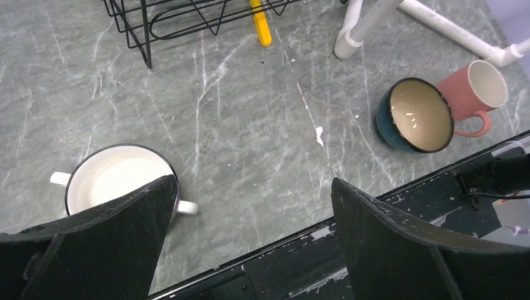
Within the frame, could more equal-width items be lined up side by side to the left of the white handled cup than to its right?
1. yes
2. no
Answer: 2
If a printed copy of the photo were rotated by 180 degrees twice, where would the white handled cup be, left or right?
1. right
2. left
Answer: 2
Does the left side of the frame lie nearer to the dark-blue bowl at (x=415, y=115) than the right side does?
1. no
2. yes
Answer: 1
